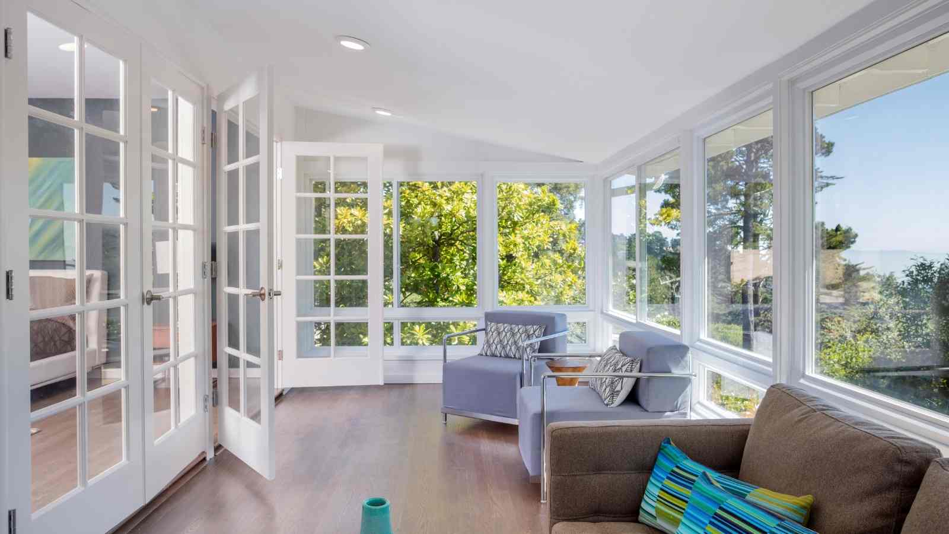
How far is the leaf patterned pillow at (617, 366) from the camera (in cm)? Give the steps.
Opposite edges: (630, 356), (605, 405)
True span ≈ 29.1 cm
Apparent span = sqrt((630 - 605)^2 + (405 - 356)^2) = 55 px
Focal length ≈ 570 px
Distance from the camera = focal length * true span / apparent span = 570 * 29.1 / 55 = 301.6 cm
